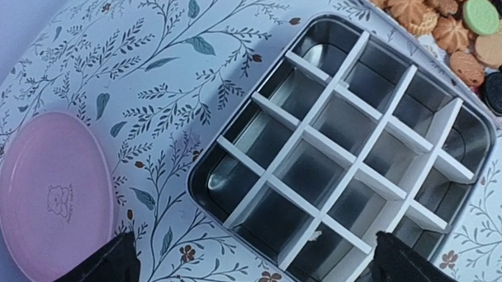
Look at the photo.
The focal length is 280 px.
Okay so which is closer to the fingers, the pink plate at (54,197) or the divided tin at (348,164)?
Of the pink plate at (54,197) and the divided tin at (348,164), the one with less distance to the fingertips is the divided tin.
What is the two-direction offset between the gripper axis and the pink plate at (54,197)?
The in-plane displacement from the gripper axis to the pink plate at (54,197) amounts to 226 mm to the left and 111 mm down.
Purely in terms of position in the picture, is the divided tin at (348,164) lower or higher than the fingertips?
The divided tin at (348,164) is higher in the picture.
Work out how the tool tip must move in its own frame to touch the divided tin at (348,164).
In the end effector's own frame, reaching the divided tin at (348,164) takes a move of 67 mm to the right, 31 mm down and 95 mm forward.
